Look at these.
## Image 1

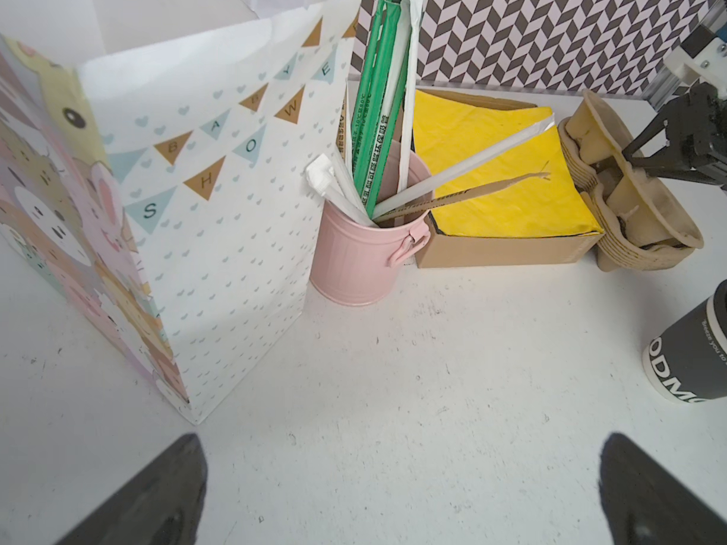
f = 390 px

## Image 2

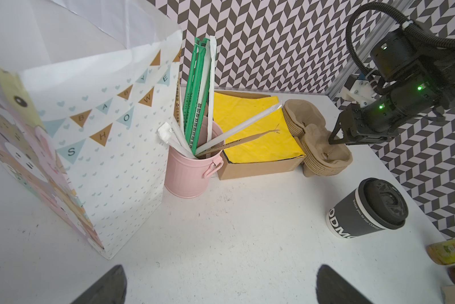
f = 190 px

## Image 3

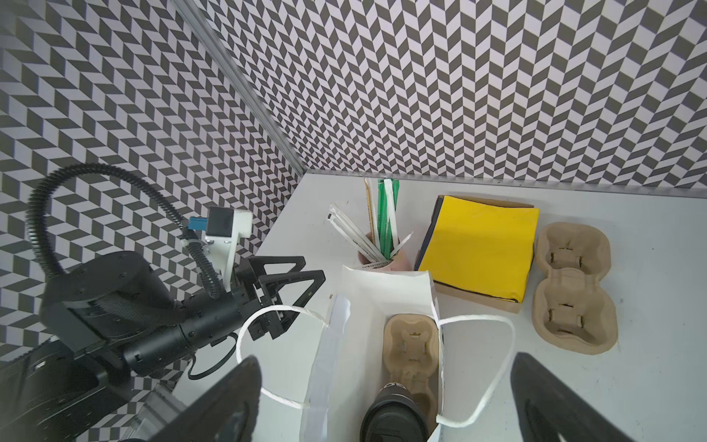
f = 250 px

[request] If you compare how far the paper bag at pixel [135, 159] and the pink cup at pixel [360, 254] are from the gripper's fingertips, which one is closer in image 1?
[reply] paper bag
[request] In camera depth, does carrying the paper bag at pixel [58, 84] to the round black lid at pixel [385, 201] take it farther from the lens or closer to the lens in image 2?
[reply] farther
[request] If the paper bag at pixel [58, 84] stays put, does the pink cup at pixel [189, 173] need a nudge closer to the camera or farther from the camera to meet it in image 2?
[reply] closer
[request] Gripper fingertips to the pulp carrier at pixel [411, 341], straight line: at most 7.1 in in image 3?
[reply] no
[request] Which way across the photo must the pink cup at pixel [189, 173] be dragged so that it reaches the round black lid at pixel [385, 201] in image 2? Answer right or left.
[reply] right
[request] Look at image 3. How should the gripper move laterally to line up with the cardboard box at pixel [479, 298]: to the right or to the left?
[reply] right
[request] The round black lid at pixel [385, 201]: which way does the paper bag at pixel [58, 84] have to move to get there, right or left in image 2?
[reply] right
